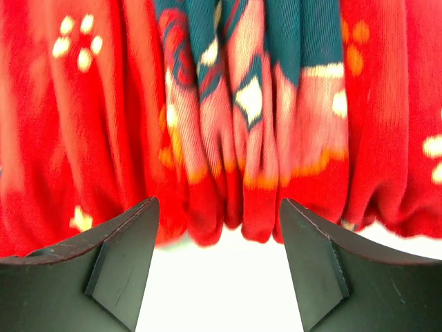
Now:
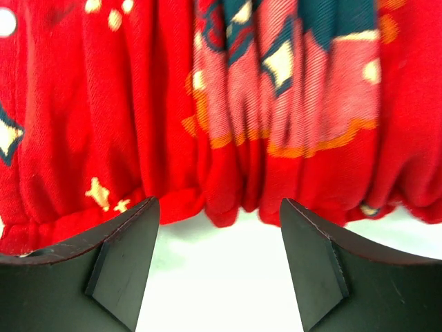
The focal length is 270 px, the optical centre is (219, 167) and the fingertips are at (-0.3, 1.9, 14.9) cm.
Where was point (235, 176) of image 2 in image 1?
[215, 201]
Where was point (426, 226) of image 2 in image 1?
[402, 241]
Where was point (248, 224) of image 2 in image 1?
[229, 245]
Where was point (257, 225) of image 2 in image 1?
[237, 246]
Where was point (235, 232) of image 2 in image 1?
[217, 252]
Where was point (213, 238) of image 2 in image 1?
[196, 258]
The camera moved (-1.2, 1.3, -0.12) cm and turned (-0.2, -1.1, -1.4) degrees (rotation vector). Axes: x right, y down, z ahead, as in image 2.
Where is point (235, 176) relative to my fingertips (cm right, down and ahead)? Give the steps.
Same point in image 1: (215, 201)
Lens distortion: small
With the camera's turn undone = (215, 201) rotated by (0.2, 1.1, 1.4) degrees = (219, 200)
Disparity in y = 200 − 176 = 24 px
Pixels from centre = 200 − 167 = 33 px
Depth = (focal length × move down − pixels from centre × move ahead) / disparity = (270 × 1.3 − 33 × (-0.12)) / 24 = (351 − (-3.96)) / 24 = 354.96 / 24 = 14.8 cm
Right of the camera = (x − centre x) × depth / focal length = (235 − 219) × 14.8 / 270 = 0.9 cm
Down from the camera = (y − centre y) × depth / focal length = (176 − 167) × 14.8 / 270 = 0.5 cm
Offset = (right, down, depth) − fingertips = (0.9, 0.5, 14.8) − (-0.3, 1.9, 14.9) = (1.2, -1.4, -0.1) cm
Is that point where the fingertips would close? maybe
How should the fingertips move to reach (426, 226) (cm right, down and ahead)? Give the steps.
Same point in image 1: (402, 241)
Lens distortion: small
With the camera's turn undone = (402, 241) rotated by (0.2, 1.1, 1.4) degrees = (408, 246)
Disparity in y = 246 − 226 = 20 px
Pixels from centre = 246 − 167 = 79 px
Depth = (focal length × move down − pixels from centre × move ahead) / disparity = (270 × 1.3 − 79 × (-0.12)) / 20 = (351 − (-9.48)) / 20 = 360.48 / 20 = 18.0 cm
Right of the camera ≈ 14.1 cm
Down from the camera ≈ 4.0 cm
Offset = (right, down, depth) − fingertips = (14.1, 4.0, 18.0) − (-0.3, 1.9, 14.9) = (14.4, 2.1, 3.1) cm
Is that point where the fingertips would close? no
